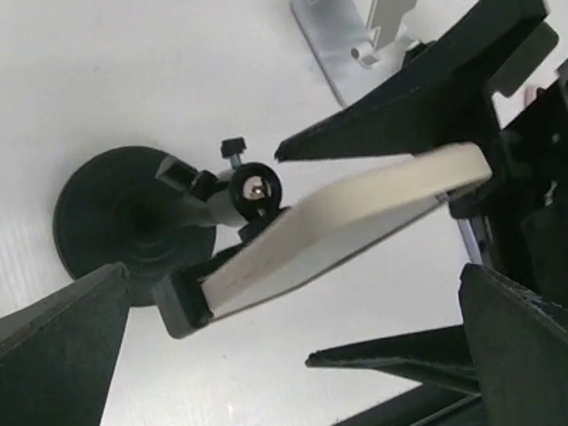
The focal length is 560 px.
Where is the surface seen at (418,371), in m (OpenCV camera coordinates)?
(0.053, 0.062, 0.218)

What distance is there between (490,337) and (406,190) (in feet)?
0.152

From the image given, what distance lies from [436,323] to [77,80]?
0.377 m

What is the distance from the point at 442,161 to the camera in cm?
16.2

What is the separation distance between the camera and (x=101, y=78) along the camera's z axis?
39.7 cm

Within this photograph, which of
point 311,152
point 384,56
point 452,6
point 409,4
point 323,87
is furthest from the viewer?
point 452,6

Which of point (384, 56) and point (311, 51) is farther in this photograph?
point (384, 56)

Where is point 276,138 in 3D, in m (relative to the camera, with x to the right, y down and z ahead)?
(-0.006, -0.062, 0.465)

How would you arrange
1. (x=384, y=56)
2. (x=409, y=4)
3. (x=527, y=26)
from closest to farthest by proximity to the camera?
1. (x=527, y=26)
2. (x=409, y=4)
3. (x=384, y=56)

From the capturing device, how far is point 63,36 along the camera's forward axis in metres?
0.387

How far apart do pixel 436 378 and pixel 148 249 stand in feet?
0.762

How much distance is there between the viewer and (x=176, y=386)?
1.301 feet

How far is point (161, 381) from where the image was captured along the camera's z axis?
39.1 centimetres

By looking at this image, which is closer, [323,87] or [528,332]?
[528,332]

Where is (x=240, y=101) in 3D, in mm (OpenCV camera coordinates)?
(-35, -90, 452)

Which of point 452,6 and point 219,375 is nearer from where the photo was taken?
point 219,375

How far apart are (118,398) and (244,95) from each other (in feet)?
0.808

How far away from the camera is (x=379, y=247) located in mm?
505

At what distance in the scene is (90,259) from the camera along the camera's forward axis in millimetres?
368

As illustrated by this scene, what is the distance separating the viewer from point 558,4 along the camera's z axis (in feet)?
2.334

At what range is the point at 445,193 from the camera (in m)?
0.165

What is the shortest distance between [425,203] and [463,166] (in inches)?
0.63

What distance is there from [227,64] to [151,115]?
0.266 feet
